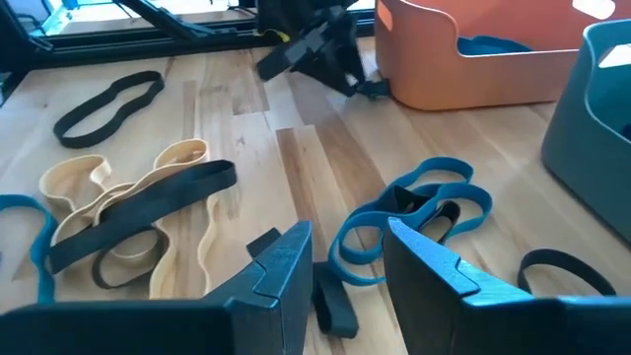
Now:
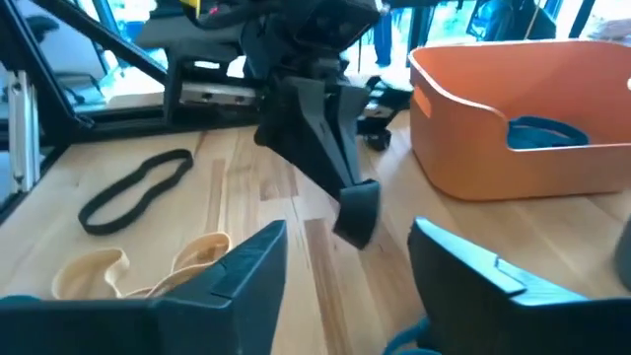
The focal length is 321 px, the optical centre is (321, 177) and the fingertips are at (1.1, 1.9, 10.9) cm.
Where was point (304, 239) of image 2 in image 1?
[276, 144]
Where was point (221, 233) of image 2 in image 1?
[197, 139]
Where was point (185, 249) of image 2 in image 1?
[165, 154]
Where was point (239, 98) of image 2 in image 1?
out of view
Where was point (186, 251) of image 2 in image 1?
[166, 156]
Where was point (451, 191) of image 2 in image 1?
[411, 103]
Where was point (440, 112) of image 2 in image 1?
[399, 21]
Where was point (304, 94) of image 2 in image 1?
out of view
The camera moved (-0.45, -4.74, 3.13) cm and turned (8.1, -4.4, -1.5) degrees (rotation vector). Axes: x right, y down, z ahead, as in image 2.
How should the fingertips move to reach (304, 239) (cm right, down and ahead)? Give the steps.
In image 1: (276, 144)
Lens distortion: small
Without the rotation = (276, 144) rotated by (-8.1, 4.4, 1.5) degrees = (301, 189)
Parallax in y = 189 - 239 = -50 px
Pixels from centre = 189 - 177 = 12 px
Depth = (focal length * move down - pixels from centre * move ahead) / parallax = (321 * (-4.74) - 12 * 3.13) / (-50) = (-1521.54 - 37.56) / (-50) = -1559.1 / (-50) = 31.2 cm
Right of the camera = (x - centre x) * depth / focal length = (304 - 321) * 31.2 / 321 = -1.7 cm
Down from the camera = (y - centre y) * depth / focal length = (239 - 177) * 31.2 / 321 = 6.0 cm
Offset = (right, down, depth) - fingertips = (-1.7, 6.0, 31.2) - (1.1, 1.9, 10.9) = (-2.8, 4.1, 20.3) cm
Between the fingers? no
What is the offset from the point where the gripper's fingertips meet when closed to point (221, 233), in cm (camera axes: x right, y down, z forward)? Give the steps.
In image 1: (197, 139)
Lens distortion: small
Without the rotation = (197, 139) rotated by (-8.1, 4.4, 1.5) degrees = (226, 182)
Parallax in y = 182 - 233 = -51 px
Pixels from centre = 182 - 177 = 5 px
Depth = (focal length * move down - pixels from centre * move ahead) / parallax = (321 * (-4.74) - 5 * 3.13) / (-51) = (-1521.54 - 15.65) / (-51) = -1537.19 / (-51) = 30.1 cm
Right of the camera = (x - centre x) * depth / focal length = (221 - 321) * 30.1 / 321 = -9.4 cm
Down from the camera = (y - centre y) * depth / focal length = (233 - 177) * 30.1 / 321 = 5.3 cm
Offset = (right, down, depth) - fingertips = (-9.4, 5.3, 30.1) - (1.1, 1.9, 10.9) = (-10.5, 3.4, 19.2) cm
Between the fingers? no
